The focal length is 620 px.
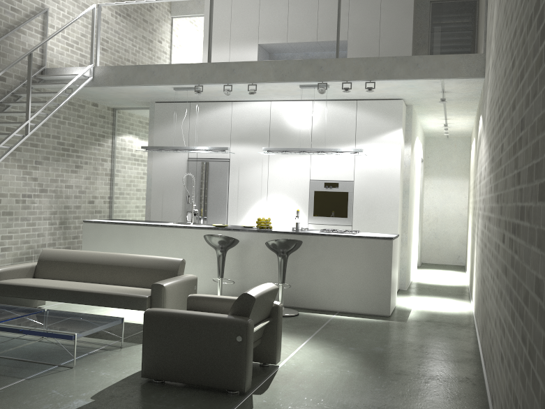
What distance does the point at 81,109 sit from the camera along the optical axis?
417 inches

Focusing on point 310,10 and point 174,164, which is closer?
point 174,164

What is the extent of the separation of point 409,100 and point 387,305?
3.56 metres

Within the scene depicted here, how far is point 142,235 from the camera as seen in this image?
8610mm

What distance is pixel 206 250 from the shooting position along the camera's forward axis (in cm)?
833

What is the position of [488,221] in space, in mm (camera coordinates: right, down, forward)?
(1960, 154, 5690)

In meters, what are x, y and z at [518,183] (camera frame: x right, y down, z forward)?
(1.24, -0.10, 3.18)

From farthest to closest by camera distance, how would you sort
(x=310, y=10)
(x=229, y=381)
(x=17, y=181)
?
1. (x=310, y=10)
2. (x=17, y=181)
3. (x=229, y=381)

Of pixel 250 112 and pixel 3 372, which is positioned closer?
pixel 3 372

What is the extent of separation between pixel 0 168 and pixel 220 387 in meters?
5.87

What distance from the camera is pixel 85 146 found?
10.8 m

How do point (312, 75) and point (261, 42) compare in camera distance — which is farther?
point (261, 42)

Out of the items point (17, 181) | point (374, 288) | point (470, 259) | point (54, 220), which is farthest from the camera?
point (470, 259)

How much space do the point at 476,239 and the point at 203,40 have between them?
23.1 ft

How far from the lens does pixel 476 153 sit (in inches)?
393

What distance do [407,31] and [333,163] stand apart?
3.48m

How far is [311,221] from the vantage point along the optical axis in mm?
9875

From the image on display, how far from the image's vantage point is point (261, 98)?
996 cm

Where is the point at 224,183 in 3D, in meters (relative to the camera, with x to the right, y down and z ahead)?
(-0.80, -0.35, 10.25)

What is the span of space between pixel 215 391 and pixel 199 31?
10.6 meters

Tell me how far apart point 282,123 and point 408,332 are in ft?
14.4

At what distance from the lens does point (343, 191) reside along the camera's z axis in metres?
9.73

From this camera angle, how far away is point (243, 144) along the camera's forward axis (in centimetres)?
1020
